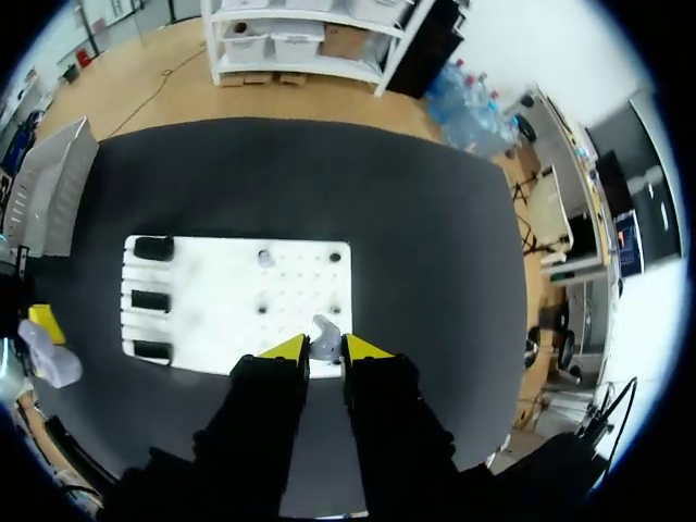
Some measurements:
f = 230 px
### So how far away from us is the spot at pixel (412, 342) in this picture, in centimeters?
27.5 cm

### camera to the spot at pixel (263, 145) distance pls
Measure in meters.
0.284 m

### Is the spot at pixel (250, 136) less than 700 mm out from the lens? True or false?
true

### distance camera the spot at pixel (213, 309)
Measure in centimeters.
22.6 cm

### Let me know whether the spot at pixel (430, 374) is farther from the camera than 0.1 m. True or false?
true

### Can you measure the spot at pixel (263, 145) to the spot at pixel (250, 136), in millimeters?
27 mm

